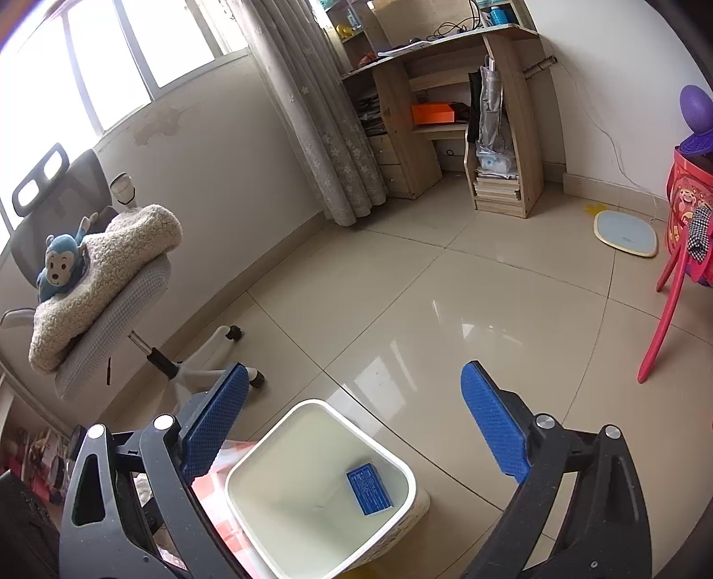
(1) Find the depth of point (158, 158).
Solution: 86.9 cm
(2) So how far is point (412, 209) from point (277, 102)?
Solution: 79.8 cm
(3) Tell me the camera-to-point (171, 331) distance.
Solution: 113.6 cm
